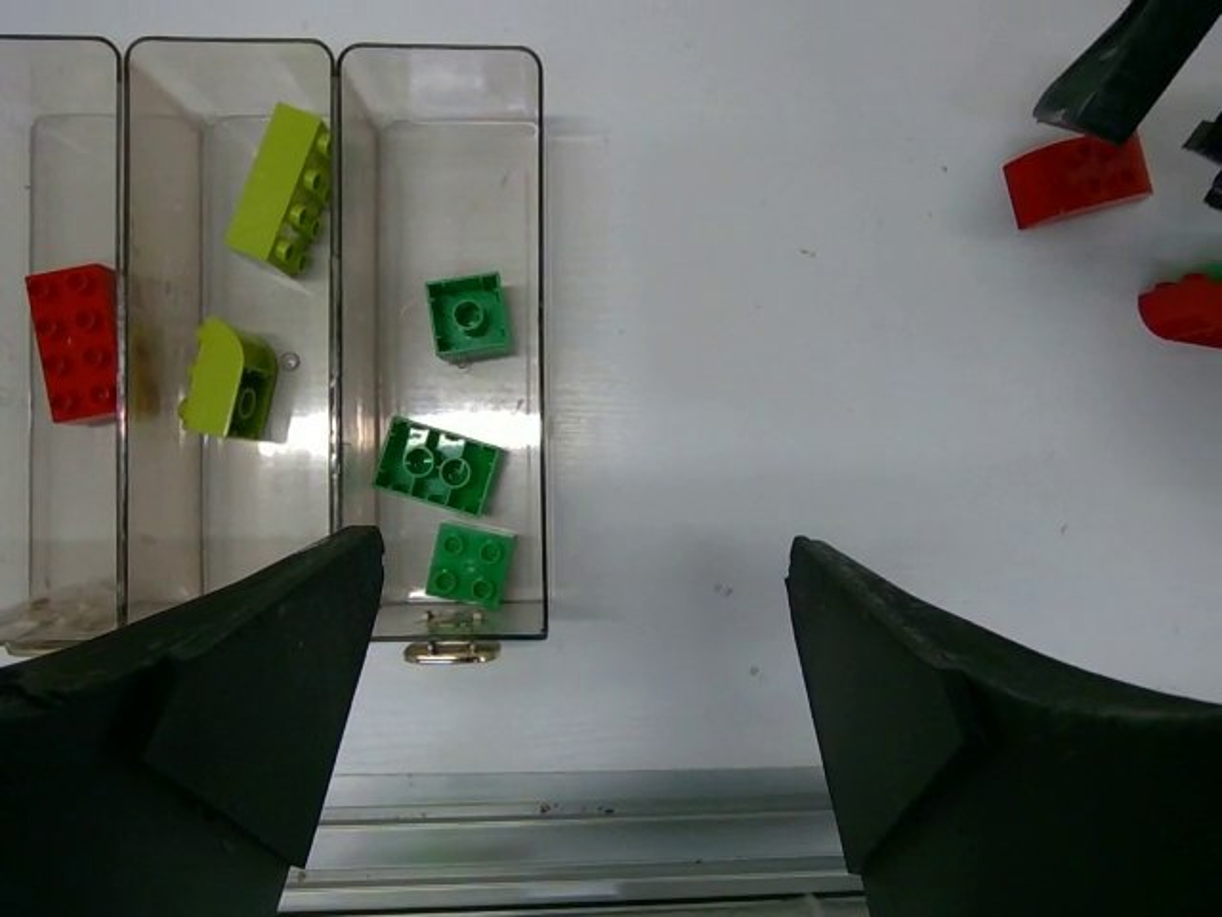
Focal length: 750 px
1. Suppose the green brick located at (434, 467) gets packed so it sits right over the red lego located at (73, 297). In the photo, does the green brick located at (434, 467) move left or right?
Left.
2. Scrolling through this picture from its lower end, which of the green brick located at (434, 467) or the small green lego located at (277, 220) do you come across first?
The green brick.
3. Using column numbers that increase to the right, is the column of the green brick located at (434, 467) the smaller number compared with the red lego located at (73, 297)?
No.
